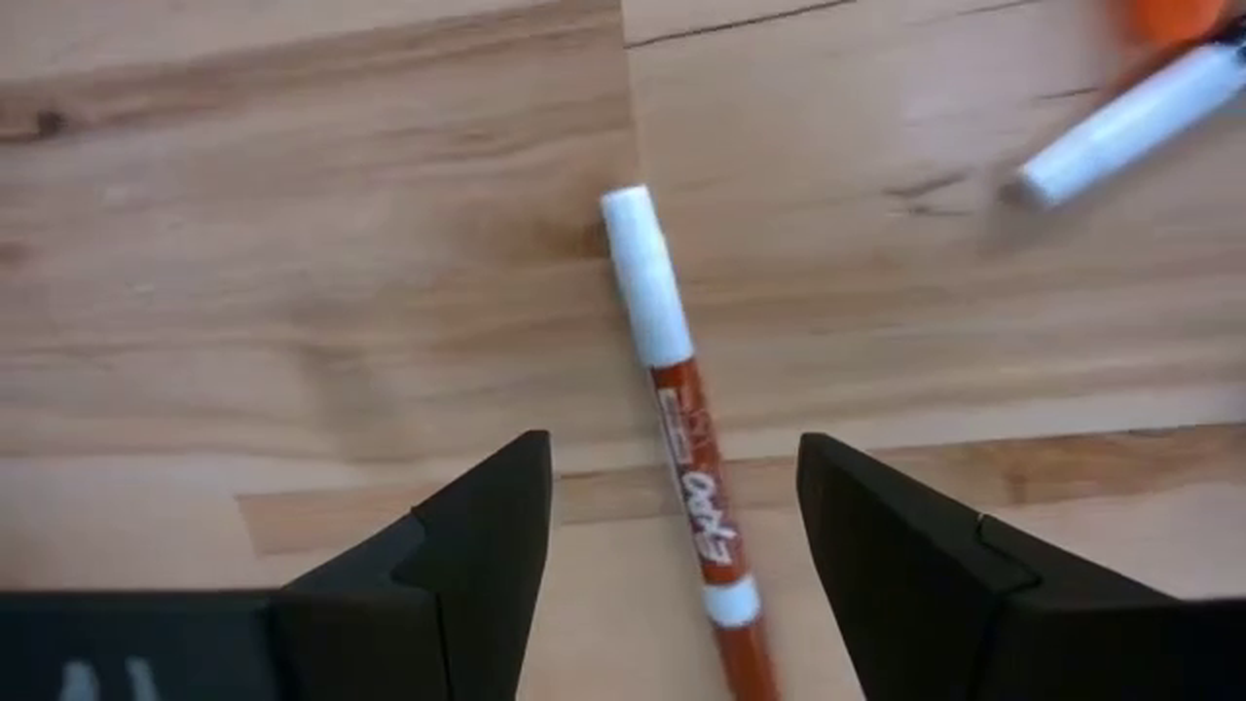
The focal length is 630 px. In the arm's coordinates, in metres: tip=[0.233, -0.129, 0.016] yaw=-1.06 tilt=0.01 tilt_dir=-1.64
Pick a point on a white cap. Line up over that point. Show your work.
White cap: at (649, 283)
Going straight down, the gripper lands at: (679, 433)
Offset right in the image ≈ -0.006 m
Offset up in the image ≈ 0.028 m
Image right, in the arm's axes = (cos(yaw), sin(yaw)) = (cos(-1.06), sin(-1.06)) = (0.489, -0.872)
Image up, in the arm's axes = (-sin(yaw), cos(yaw)) = (0.872, 0.489)
Move = offset right × image right + offset up × image up = -0.006 × (0.489, -0.872) + 0.028 × (0.872, 0.489) = (0.021, 0.019) m
Goal = tip + move = (0.233, -0.129) + (0.021, 0.019) = (0.254, -0.110) m
Distance to move = √(0.021² + 0.019²) = 0.028 m
Lined up to begin with (within 0.02 m)? 0.028 ≥ 0.02, so no
